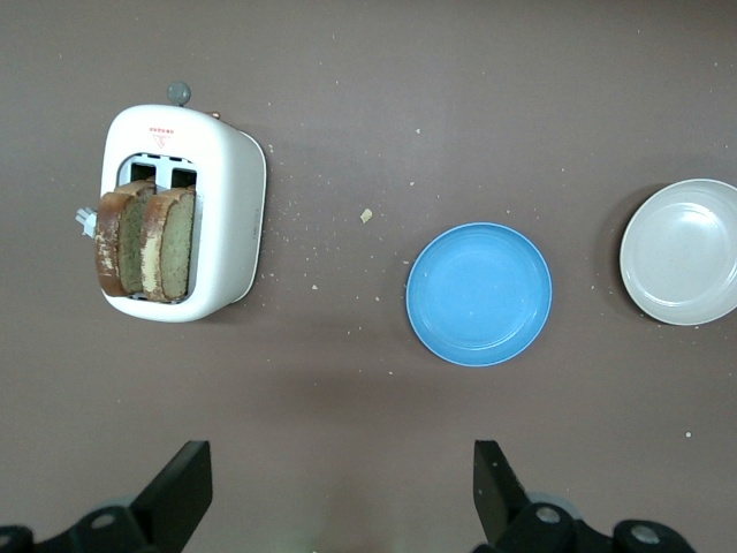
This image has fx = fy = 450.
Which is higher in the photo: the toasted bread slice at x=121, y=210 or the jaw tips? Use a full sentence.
The toasted bread slice at x=121, y=210 is higher in the photo.
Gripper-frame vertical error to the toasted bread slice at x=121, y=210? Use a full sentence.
In gripper coordinates, the vertical correction needed to align with the toasted bread slice at x=121, y=210 is 105 millimetres up.
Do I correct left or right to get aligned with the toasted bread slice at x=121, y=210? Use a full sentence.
The toasted bread slice at x=121, y=210 is positioned to the gripper's left.
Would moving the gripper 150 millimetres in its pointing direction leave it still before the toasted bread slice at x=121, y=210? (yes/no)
Yes
